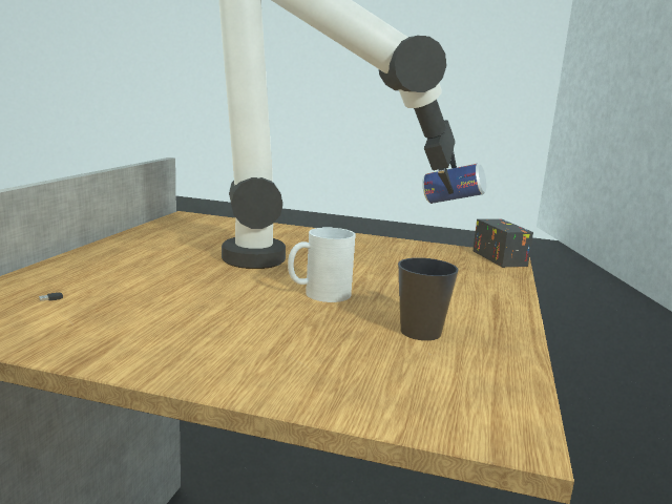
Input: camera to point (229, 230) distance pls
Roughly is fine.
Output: 1.4m
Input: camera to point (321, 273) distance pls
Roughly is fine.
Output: 1.0m
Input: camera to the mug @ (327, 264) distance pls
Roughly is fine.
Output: 1.0m
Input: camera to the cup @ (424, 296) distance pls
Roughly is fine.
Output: 0.8m
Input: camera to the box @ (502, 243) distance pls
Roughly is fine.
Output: 1.2m
